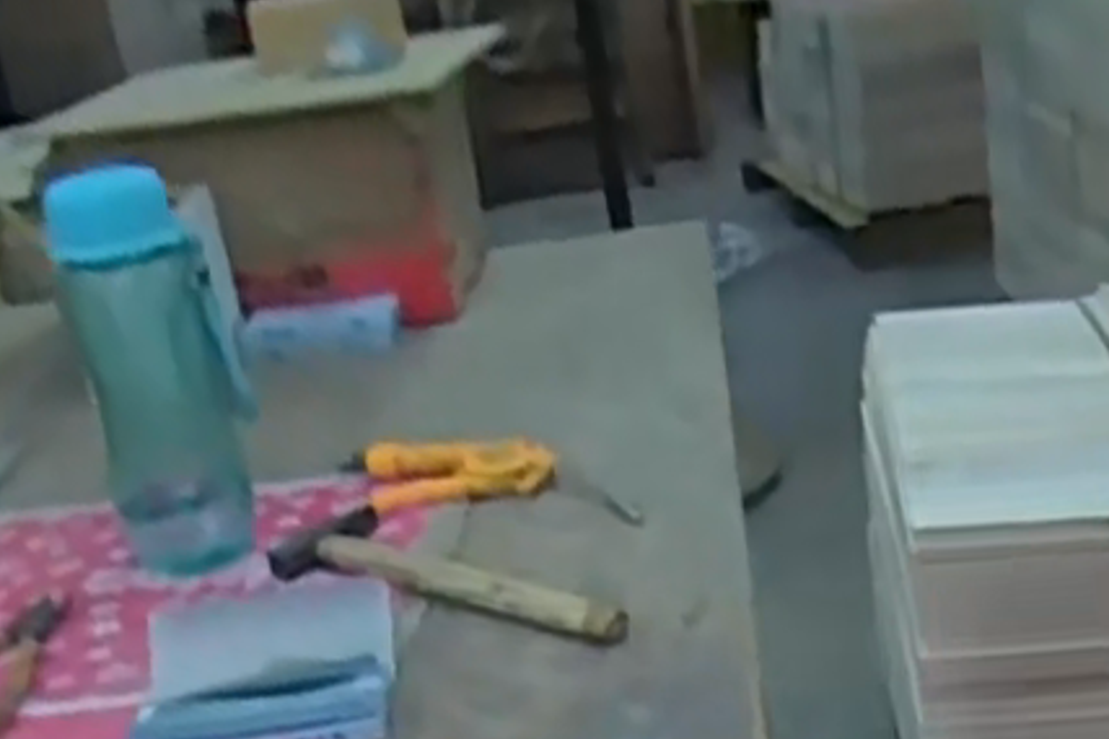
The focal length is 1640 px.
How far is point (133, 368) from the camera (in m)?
0.913
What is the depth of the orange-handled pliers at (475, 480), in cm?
103.2
